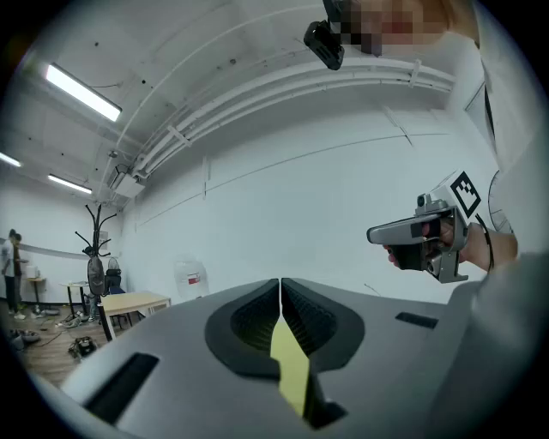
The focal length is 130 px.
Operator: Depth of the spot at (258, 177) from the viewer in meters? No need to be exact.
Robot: 1.4
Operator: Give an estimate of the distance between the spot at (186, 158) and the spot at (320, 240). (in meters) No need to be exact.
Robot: 2.5
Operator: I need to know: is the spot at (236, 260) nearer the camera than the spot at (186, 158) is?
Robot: yes
